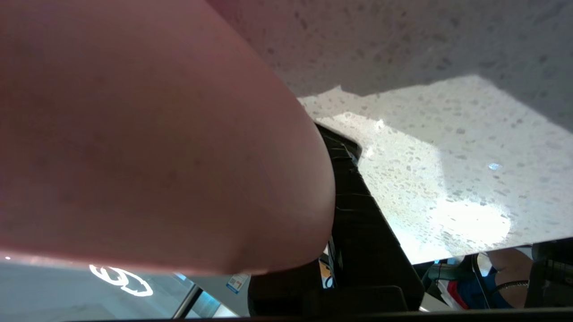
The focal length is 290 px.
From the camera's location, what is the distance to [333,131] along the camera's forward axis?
0.164 m

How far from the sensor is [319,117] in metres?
0.160

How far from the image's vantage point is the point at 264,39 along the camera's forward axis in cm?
12.9
